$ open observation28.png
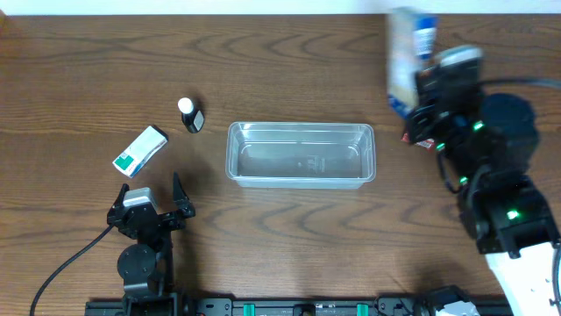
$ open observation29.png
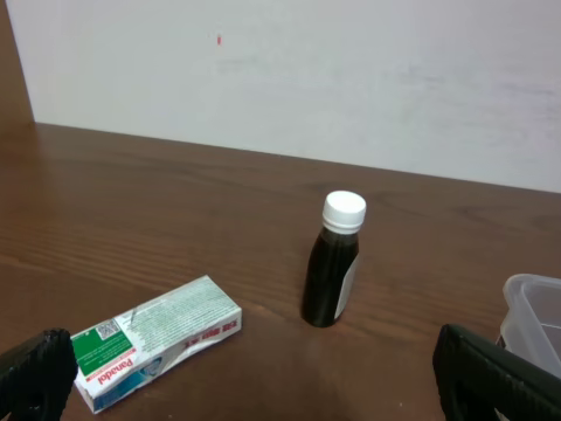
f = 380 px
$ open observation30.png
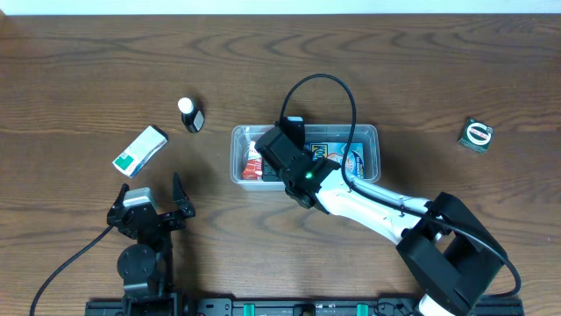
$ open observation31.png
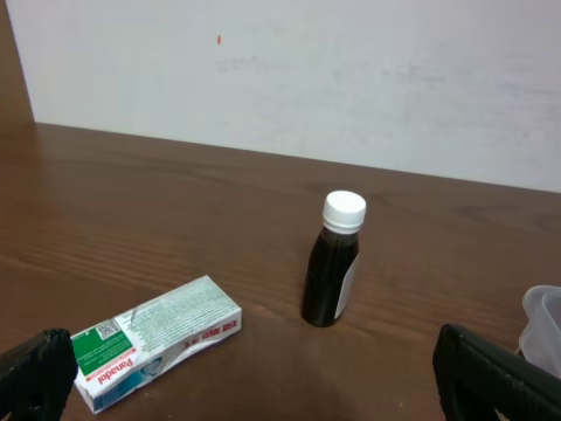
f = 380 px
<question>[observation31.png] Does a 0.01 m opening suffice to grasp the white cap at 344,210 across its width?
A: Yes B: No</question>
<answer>B: No</answer>
